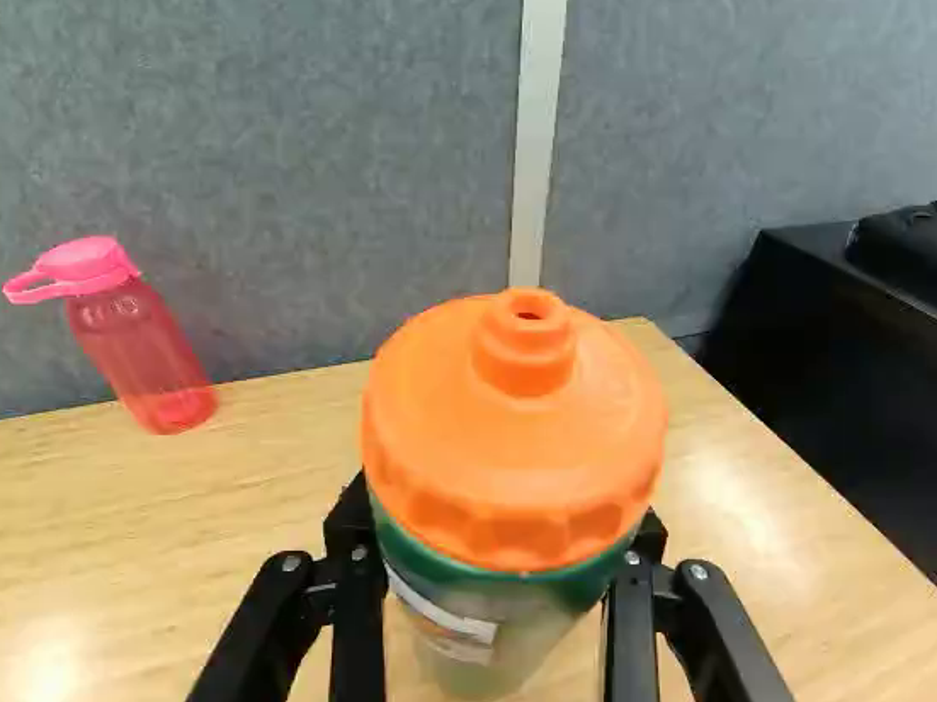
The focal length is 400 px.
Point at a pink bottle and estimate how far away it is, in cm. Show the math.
Position in the image: (124, 325)
Opposite edges: (94, 363), (159, 294)
Size in pixels = √((159 − 94)² + (363 − 294)²) = 95 px
Actual size ≈ 7.6 cm
Depth = focal length × actual size ÷ size in pixels = 400 × 7.6 ÷ 95 = 32.0 cm
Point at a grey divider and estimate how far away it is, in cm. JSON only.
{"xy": [743, 96], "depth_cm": 44.8}
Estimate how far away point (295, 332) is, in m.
0.463
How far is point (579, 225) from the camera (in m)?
0.490
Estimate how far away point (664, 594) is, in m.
0.118
